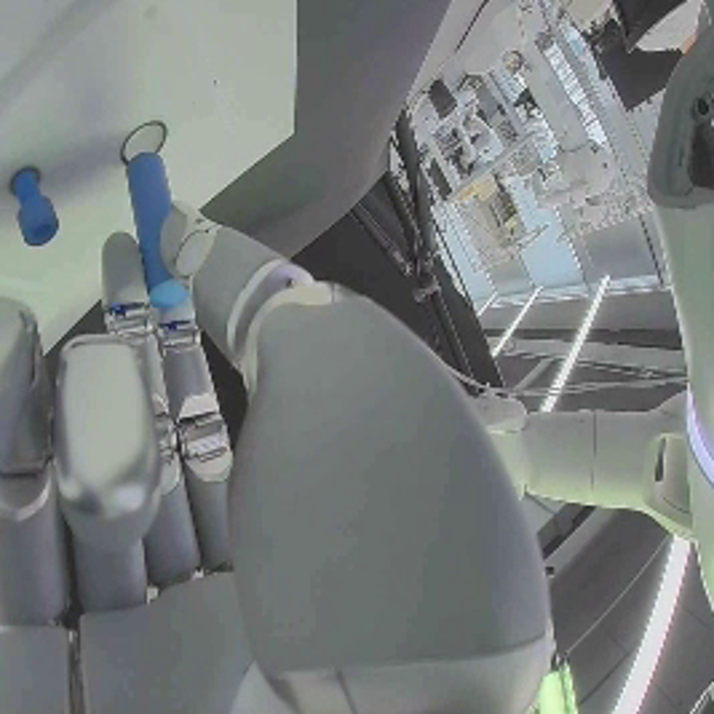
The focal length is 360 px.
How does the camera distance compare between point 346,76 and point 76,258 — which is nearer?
point 76,258

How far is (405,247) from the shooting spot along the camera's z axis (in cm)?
72.1

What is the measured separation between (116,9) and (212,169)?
12.1 cm

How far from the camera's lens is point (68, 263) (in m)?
0.137

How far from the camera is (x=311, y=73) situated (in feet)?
0.593

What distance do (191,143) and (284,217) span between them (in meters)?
0.240

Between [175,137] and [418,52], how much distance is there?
0.215m

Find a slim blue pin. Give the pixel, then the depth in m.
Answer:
[148, 225], 0.113 m

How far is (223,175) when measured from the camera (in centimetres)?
20.3

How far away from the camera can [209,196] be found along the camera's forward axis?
0.211 m

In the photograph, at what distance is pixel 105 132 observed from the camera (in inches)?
3.86

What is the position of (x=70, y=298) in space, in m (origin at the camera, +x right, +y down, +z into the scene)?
(-0.165, -0.028, 0.164)

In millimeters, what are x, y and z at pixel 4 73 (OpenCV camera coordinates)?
(-86, -61, 50)

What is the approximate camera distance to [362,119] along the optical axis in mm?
301

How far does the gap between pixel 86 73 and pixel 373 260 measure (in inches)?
24.87

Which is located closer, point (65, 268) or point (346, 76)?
point (65, 268)

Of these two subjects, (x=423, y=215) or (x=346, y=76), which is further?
(x=423, y=215)

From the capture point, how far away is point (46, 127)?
7.5 cm
